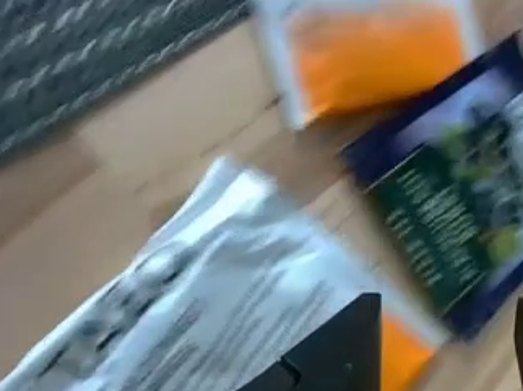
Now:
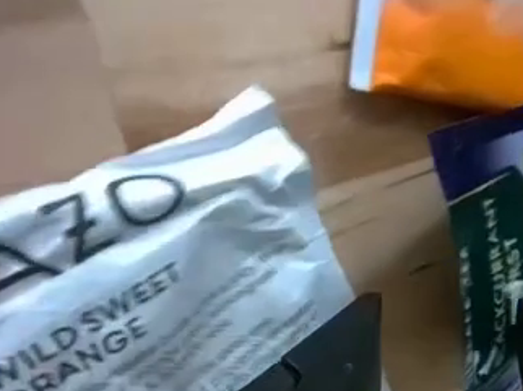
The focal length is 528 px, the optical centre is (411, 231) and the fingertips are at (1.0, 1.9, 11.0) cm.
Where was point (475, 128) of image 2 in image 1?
[394, 121]
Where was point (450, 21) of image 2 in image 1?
[345, 46]
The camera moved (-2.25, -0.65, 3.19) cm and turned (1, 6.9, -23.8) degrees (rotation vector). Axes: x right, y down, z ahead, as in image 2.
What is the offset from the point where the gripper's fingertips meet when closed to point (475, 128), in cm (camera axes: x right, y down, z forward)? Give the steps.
In image 1: (394, 121)
Lens distortion: small
Without the rotation = (394, 121) rotated by (-1, -6.9, 23.8) degrees = (376, 119)
Disparity in x = 376 - 475 = -99 px
Pixels from centre = 376 - 411 = -35 px
Depth = (focal length * move right - pixels from centre * move ahead) / disparity = (528 * (-2.25) - (-35) * 3.19) / (-99) = (-1188 - (-111.65)) / (-99) = -1076.35 / (-99) = 10.9 cm
Right of the camera = (x - centre x) * depth / focal length = (475 - 411) * 10.9 / 528 = 1.3 cm
Down from the camera = (y - centre y) * depth / focal length = (128 - 231) * 10.9 / 528 = -2.1 cm
Offset = (right, down, depth) - fingertips = (1.3, -2.1, 10.9) - (1.0, 1.9, 11.0) = (0.3, -4.0, -0.1) cm
Between the fingers? no
